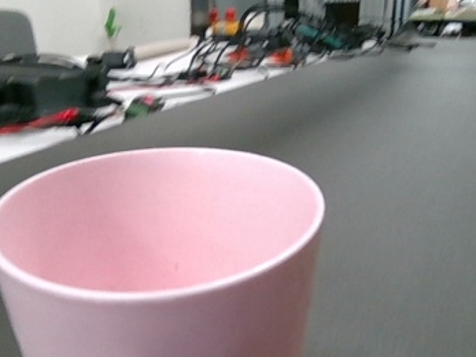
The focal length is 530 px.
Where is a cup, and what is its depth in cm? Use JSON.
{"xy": [155, 269], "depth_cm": 15.4}
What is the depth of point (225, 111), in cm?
65.1
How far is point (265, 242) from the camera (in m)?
0.139
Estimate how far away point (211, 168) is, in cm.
14.5
